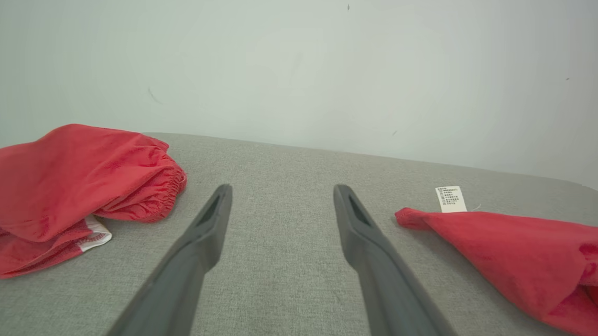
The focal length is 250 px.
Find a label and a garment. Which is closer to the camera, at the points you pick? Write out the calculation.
Label: at (450, 198), depth ≈ 26.5 cm
Garment: at (24, 190), depth ≈ 19.9 cm
Comparison: 19.9 < 26.5
Closer to the camera: garment
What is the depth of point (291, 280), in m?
0.22
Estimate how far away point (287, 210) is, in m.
0.29
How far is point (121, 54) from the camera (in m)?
0.51
